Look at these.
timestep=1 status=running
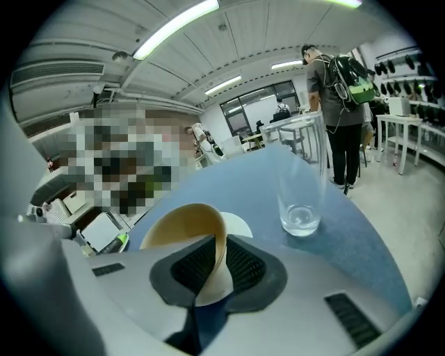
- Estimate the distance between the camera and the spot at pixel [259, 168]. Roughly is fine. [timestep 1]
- 0.4 meters
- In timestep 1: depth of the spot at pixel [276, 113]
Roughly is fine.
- 1.9 meters
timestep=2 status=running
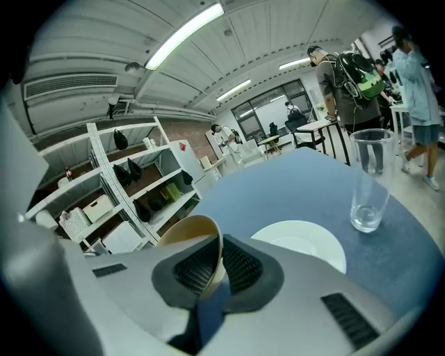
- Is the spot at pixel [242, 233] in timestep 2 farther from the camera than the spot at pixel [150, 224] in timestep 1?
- No
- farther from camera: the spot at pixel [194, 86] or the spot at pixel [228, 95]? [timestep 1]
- The spot at pixel [228, 95]
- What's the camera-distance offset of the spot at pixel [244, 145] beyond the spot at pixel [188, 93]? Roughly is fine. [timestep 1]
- 2.0 meters
